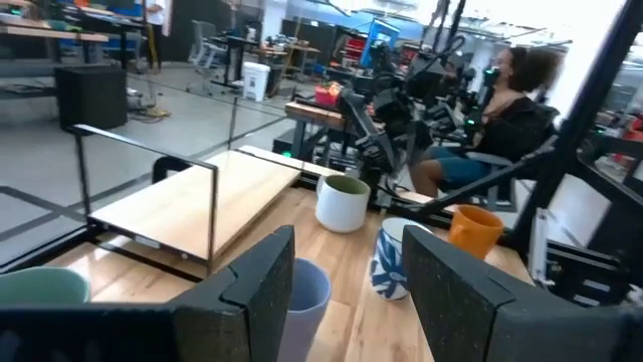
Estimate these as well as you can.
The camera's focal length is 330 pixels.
<question>How much should the claw move across and up or down to aim at the blue-grey mug at (303, 287)? Roughly is fine. Answer in a sentence.</question>
<answer>Aiming the tool tip at the blue-grey mug at (303, 287) without moving forward requires 1 inch to the left and 8 inches down.</answer>
<question>What advance is still needed to bring the fingertips level with the blue-grey mug at (303, 287)? Roughly is fine. Answer in a sentence.</question>
<answer>Projected onto the approach axis, the distance from the fingertips to the blue-grey mug at (303, 287) comes to 9 inches.</answer>
